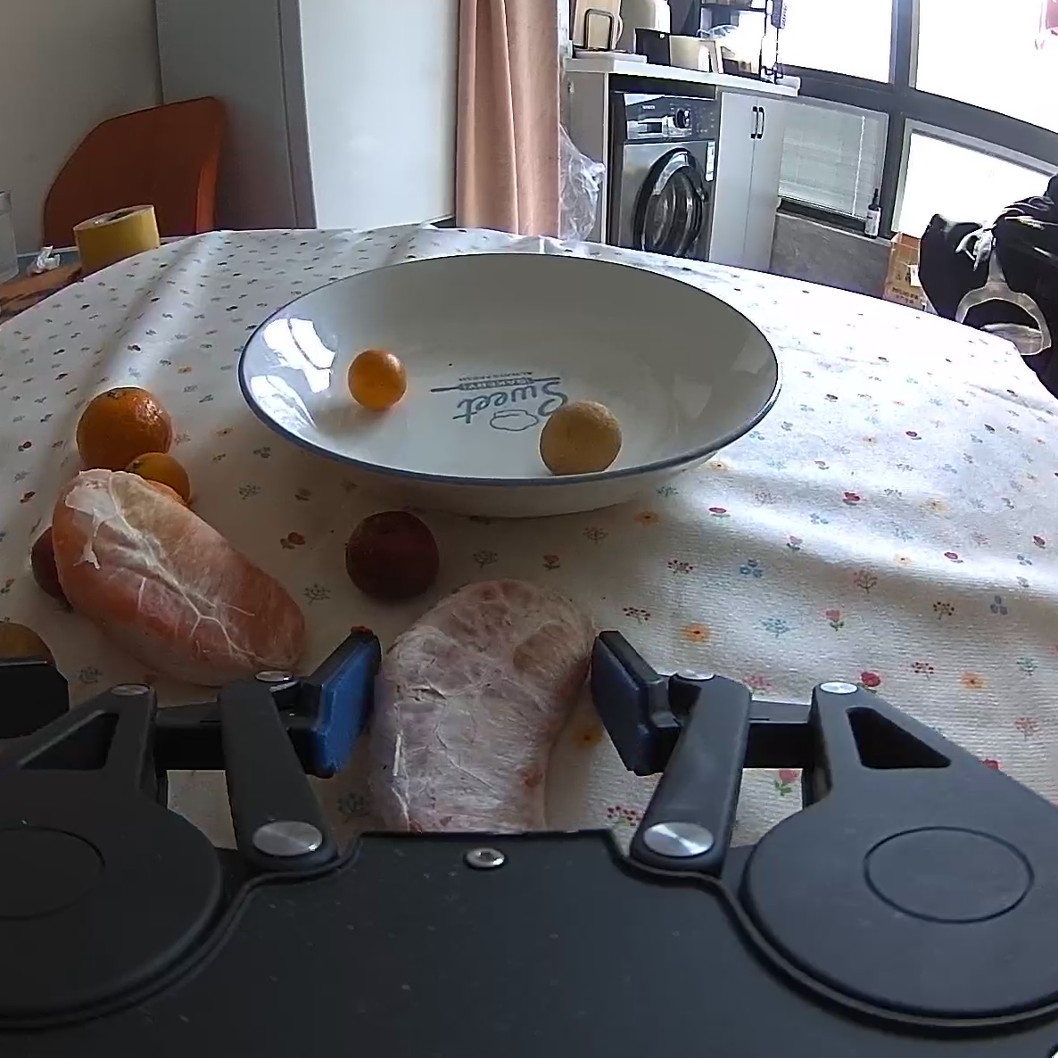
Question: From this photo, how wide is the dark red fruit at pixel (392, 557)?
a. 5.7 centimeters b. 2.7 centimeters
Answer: b

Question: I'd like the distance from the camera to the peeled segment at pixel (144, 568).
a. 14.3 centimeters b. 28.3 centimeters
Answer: a

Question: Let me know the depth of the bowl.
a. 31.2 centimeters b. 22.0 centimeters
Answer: a

